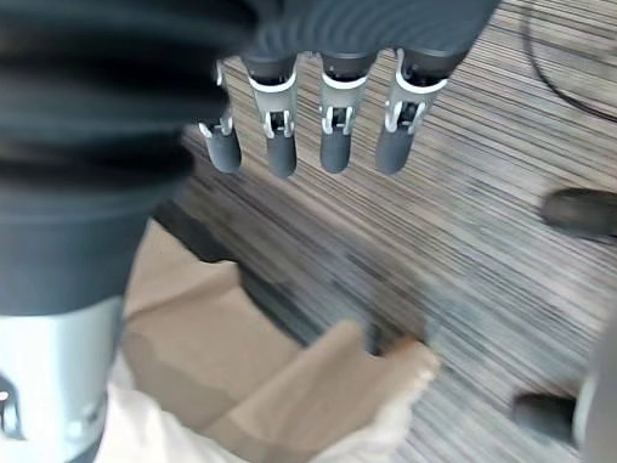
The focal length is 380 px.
Q: Between the spot at (x=402, y=260) and the spot at (x=267, y=26), which is further from where the shot was taken?
A: the spot at (x=402, y=260)
Q: Check the photo: how much farther is the spot at (x=321, y=294) than the spot at (x=135, y=240)? [m] Roughly is fine.
A: 0.74 metres
Q: Tell me if the spot at (x=576, y=186) is beyond 0.7 metres from the camera. Answer yes or no.
A: no
Q: I want to know how far the spot at (x=576, y=186) is from the spot at (x=321, y=294). [m] Roughly is fine.
A: 0.46 metres
